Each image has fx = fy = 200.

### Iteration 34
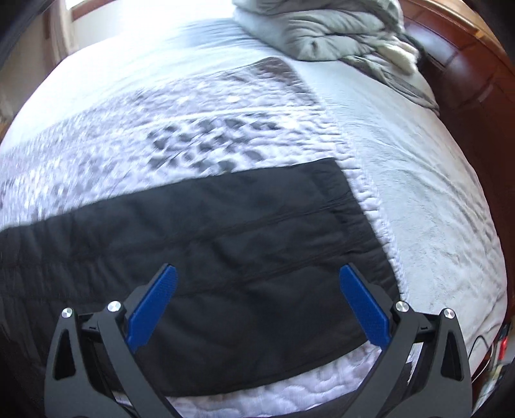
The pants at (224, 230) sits 0.17 m from the camera.
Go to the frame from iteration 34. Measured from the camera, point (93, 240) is 0.14 m away.
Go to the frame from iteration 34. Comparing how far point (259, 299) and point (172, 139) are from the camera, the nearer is point (259, 299).

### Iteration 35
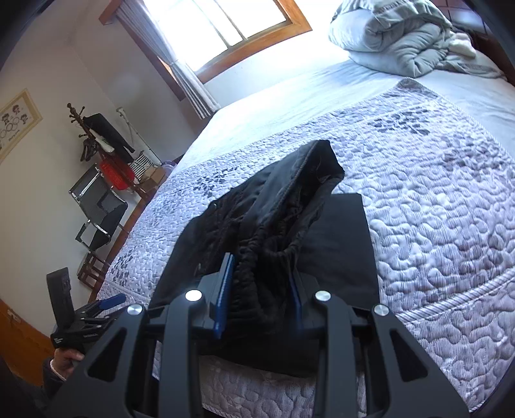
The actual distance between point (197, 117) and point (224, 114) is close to 0.99 m.
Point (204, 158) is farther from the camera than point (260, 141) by 0.18 m.
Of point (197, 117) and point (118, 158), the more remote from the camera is point (197, 117).

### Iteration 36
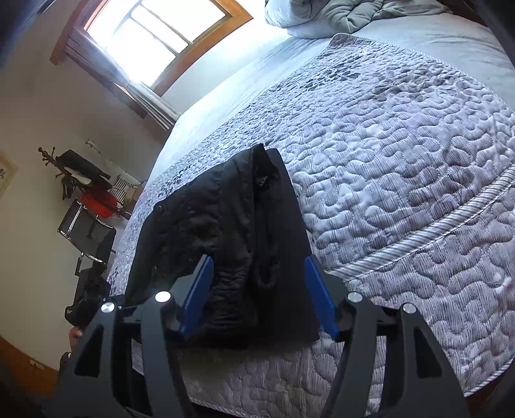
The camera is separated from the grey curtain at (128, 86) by 1.43 m.
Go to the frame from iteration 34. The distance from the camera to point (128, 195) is 0.18 m.
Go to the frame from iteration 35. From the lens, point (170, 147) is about 2.46 m away.
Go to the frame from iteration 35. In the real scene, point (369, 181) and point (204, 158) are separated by 0.77 m, point to point.
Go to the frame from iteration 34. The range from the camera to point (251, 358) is 0.12 m.
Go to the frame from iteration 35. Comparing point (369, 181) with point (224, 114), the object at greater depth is point (224, 114).
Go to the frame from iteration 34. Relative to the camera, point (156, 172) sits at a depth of 0.21 m.
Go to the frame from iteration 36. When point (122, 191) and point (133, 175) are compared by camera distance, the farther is point (133, 175).
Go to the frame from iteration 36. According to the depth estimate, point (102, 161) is 2.03 m from the camera.
